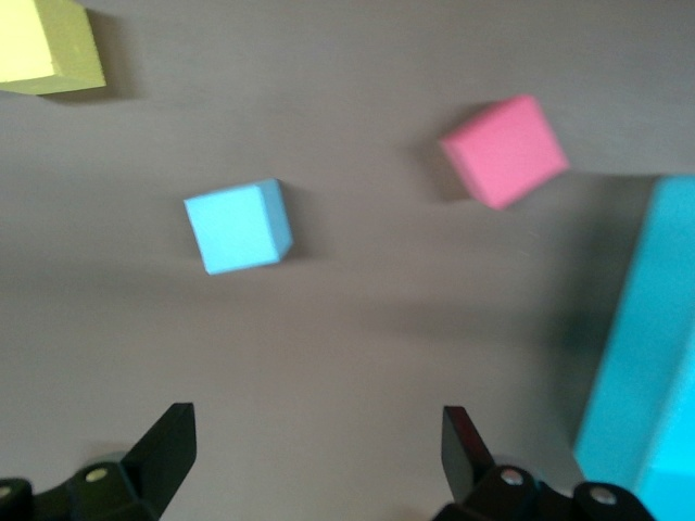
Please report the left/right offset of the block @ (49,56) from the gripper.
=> To line the gripper up with the block @ (49,56), it needs to move 7.8 in to the left.
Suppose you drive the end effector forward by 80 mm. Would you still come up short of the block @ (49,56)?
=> yes
